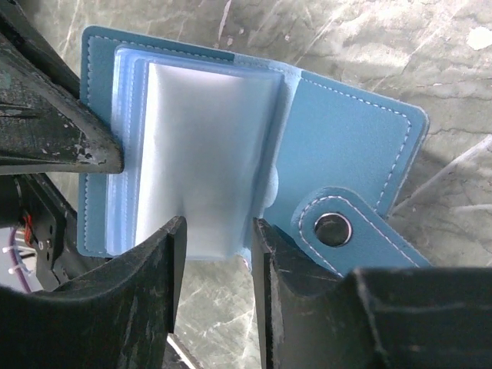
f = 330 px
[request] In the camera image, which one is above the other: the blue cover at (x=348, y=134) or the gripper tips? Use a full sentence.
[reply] The blue cover at (x=348, y=134) appears above the gripper tips in the camera image.
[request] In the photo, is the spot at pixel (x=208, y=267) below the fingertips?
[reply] Yes.
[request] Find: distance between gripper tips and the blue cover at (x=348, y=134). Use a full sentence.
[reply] From the fingertips, the distance to the blue cover at (x=348, y=134) comes to 2.7 inches.
